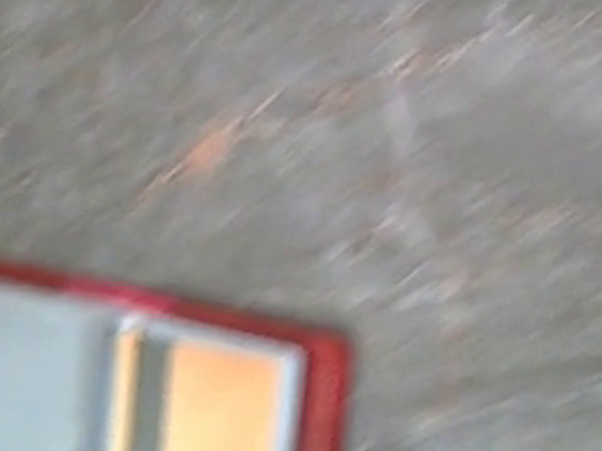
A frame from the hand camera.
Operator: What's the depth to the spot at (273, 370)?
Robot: Around 25.8 cm
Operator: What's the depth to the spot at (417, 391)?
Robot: Around 25.0 cm
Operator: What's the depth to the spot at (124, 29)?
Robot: Around 28.9 cm
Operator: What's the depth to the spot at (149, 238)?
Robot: Around 28.7 cm
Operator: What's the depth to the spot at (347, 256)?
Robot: Around 25.7 cm
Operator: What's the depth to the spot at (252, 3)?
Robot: Around 26.8 cm
